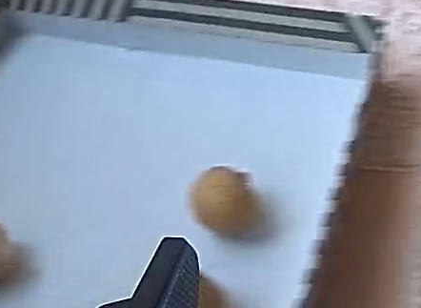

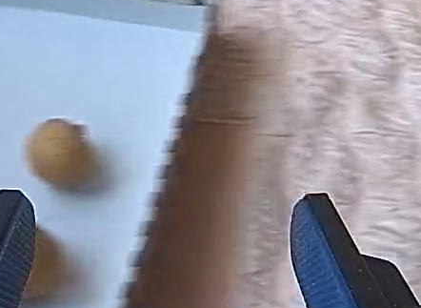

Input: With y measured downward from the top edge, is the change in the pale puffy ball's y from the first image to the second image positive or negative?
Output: negative
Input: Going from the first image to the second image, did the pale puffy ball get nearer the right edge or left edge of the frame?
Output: left edge
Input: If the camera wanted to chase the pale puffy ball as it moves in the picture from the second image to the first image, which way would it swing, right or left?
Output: right
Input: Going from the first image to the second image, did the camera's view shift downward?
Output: yes
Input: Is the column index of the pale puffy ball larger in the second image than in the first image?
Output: no
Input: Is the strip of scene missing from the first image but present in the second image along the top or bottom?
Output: bottom
